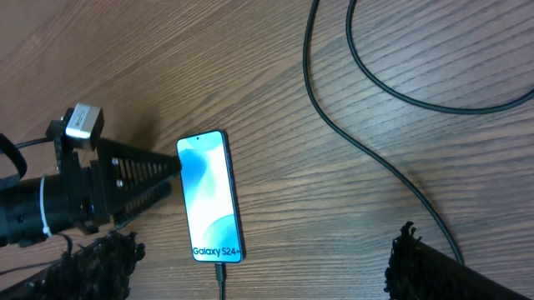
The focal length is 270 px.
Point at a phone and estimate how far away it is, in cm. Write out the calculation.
Pixel: (209, 187)
Edges: (200, 134), (219, 261)
Apparent size = sqrt((219 - 200)^2 + (261 - 134)^2) = 128 px
True size: about 15.7 cm
Distance from the camera = focal length * true size / apparent size = 270 * 15.7 / 128 = 33.1 cm
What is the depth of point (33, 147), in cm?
51.7
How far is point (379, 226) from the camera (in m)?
0.257
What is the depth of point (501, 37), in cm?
21.4
